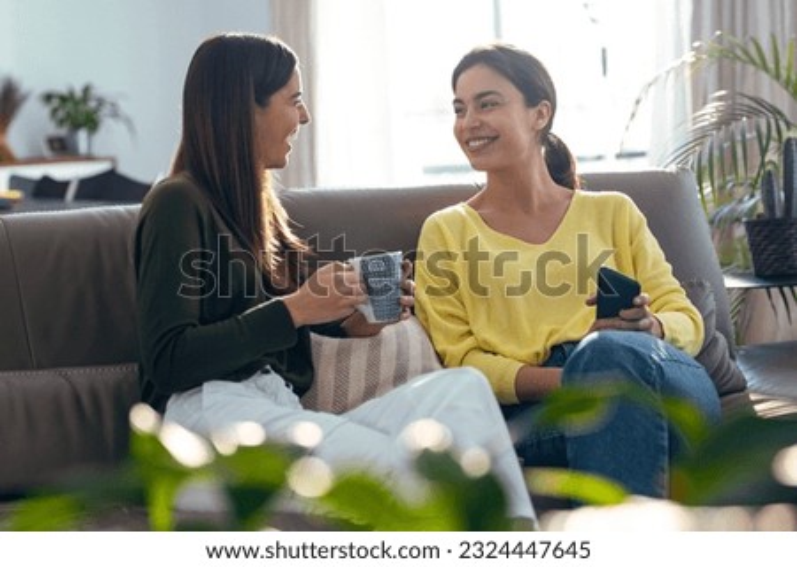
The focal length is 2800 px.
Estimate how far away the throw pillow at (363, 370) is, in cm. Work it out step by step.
Edges: (308, 391), (441, 368)
Real size ≈ 21.4 cm
Apparent size = √((441 − 308)² + (391 − 368)²) = 135 px
Depth = focal length × real size ÷ apparent size = 2800 × 21.4 ÷ 135 = 443.9 cm
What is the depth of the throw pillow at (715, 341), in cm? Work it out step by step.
Edges: (687, 281), (730, 394)
Real size ≈ 21.4 cm
Apparent size = √((730 − 687)² + (394 − 281)²) = 121 px
Depth = focal length × real size ÷ apparent size = 2800 × 21.4 ÷ 121 = 495.2 cm
